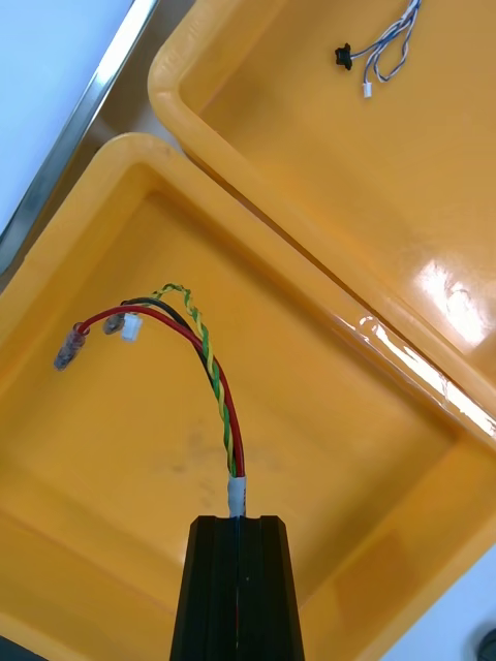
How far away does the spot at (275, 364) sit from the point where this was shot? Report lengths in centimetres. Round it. Roughly 30 centimetres
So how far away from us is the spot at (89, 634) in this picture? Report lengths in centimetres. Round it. Roughly 28 centimetres
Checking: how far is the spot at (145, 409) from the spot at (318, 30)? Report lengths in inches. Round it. Roughly 11 inches
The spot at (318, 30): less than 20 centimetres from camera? No
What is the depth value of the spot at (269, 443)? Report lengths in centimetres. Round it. Roughly 32 centimetres
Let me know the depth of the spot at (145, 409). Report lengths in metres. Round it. Roughly 0.30 metres
